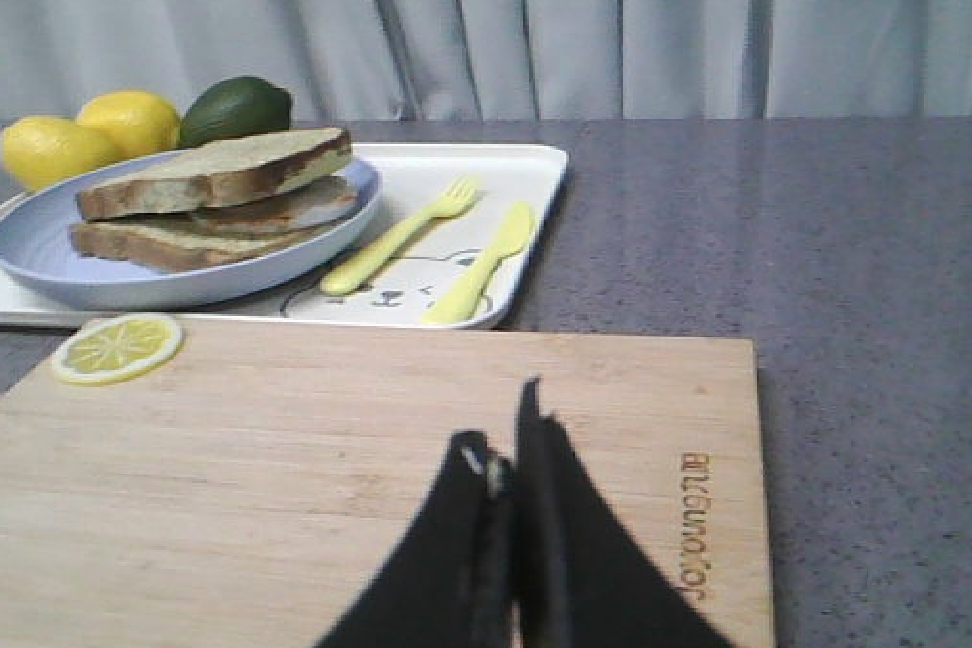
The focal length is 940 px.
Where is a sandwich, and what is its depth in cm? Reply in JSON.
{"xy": [232, 200], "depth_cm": 50.3}
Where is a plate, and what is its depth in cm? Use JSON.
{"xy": [31, 248], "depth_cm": 55.5}
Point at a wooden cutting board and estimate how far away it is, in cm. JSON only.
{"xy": [125, 551], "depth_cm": 32.6}
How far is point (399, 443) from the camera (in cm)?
36.9
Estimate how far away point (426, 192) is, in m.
0.64
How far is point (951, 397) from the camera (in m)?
0.40
